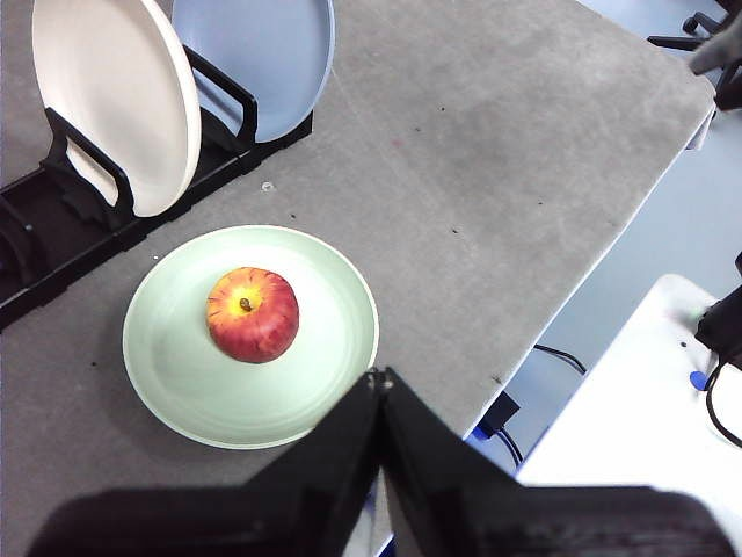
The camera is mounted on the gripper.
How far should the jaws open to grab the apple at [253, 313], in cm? About 6.7cm.
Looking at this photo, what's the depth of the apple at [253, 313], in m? The camera is 0.385m from the apple at [253, 313].
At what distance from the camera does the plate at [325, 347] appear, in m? Somewhere near 0.443m.
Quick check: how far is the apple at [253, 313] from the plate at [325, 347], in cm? About 8.1cm, straight-line.
